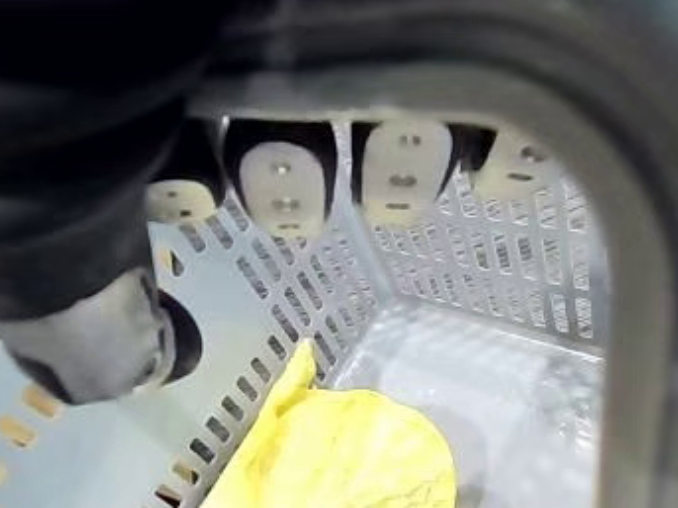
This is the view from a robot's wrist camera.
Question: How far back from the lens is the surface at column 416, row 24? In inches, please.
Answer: About 2.3 in.

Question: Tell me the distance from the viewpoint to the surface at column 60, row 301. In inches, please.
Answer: About 2.9 in.

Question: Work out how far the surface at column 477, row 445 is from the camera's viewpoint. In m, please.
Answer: About 0.321 m.

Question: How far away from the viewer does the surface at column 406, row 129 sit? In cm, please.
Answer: About 8.6 cm.

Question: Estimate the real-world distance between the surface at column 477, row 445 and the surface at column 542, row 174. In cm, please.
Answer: About 25.9 cm.

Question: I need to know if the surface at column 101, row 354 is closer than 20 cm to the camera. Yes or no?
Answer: Yes.

